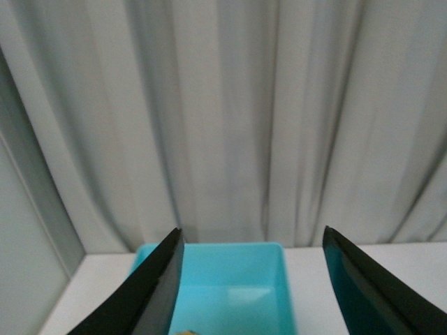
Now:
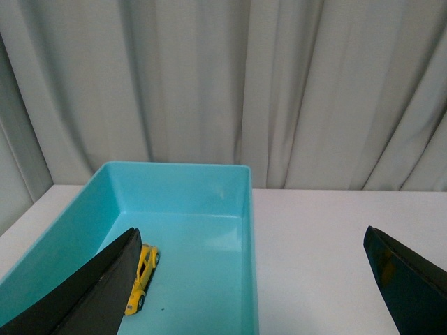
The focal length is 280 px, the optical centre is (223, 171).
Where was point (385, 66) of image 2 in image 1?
[413, 138]
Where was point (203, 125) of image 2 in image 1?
[231, 197]
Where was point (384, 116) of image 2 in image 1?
[412, 178]
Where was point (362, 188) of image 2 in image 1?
[390, 241]
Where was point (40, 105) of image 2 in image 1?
[72, 190]
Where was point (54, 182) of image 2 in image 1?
[86, 252]
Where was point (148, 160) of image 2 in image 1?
hidden
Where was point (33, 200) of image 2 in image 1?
[69, 275]
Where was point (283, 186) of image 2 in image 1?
[311, 243]
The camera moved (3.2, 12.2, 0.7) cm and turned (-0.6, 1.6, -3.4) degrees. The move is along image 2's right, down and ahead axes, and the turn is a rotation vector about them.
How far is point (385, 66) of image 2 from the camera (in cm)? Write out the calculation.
Match in image 1: (413, 138)
Lens distortion: small
Without the rotation = (413, 138) rotated by (0.6, -1.6, 3.4) degrees = (404, 147)
Disparity in y = 147 - 66 = 81 px
Pixels from centre = 147 - 171 = -24 px
Depth = (focal length * move down - pixels from centre * move ahead) / disparity = (280 * 12.2 - (-24) * 0.7) / 81 = (3416 - (-16.8)) / 81 = 3432.8 / 81 = 42.4 cm
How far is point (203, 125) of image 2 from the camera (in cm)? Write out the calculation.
Match in image 1: (231, 197)
Lens distortion: small
Without the rotation = (231, 197) rotated by (0.6, -1.6, 3.4) degrees = (222, 194)
Disparity in y = 194 - 125 = 69 px
Pixels from centre = 194 - 171 = 23 px
Depth = (focal length * move down - pixels from centre * move ahead) / disparity = (280 * 12.2 - 23 * 0.7) / 69 = (3416 - 16.1) / 69 = 3399.9 / 69 = 49.3 cm
